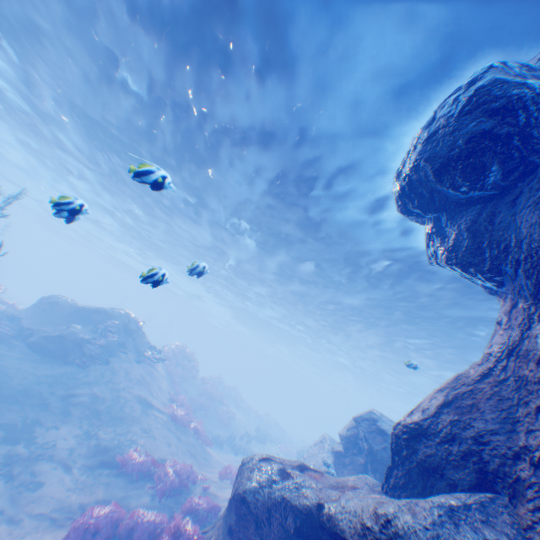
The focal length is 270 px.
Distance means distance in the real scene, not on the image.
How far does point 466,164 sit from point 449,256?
174 cm

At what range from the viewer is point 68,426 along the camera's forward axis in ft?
35.5

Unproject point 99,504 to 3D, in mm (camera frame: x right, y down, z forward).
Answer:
(-5047, 6951, 8016)

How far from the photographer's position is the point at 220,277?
3111 centimetres

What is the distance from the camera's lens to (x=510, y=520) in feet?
11.1

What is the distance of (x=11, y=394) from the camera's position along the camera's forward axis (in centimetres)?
1066

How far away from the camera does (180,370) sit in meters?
24.0

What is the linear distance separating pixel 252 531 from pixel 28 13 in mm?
19038

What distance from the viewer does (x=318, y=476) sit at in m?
6.71

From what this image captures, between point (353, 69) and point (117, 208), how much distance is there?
992 inches

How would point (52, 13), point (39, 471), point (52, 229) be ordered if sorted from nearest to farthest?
point (39, 471) < point (52, 13) < point (52, 229)

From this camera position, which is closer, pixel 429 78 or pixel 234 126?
pixel 429 78

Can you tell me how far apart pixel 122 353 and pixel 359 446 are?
45.7ft

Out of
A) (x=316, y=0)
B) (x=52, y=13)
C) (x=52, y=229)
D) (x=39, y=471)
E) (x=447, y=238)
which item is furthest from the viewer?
(x=52, y=229)

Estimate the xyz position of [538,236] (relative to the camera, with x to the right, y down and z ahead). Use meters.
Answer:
(3.97, -0.49, 3.99)

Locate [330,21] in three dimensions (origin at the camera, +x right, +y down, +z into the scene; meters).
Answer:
(1.54, -6.34, 6.89)

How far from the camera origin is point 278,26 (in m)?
7.47

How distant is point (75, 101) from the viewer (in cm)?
1437

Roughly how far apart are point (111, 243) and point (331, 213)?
38.3m

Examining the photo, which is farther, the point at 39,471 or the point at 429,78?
the point at 39,471

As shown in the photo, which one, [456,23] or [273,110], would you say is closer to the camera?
[456,23]

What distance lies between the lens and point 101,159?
18.8m

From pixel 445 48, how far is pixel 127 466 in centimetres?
1612
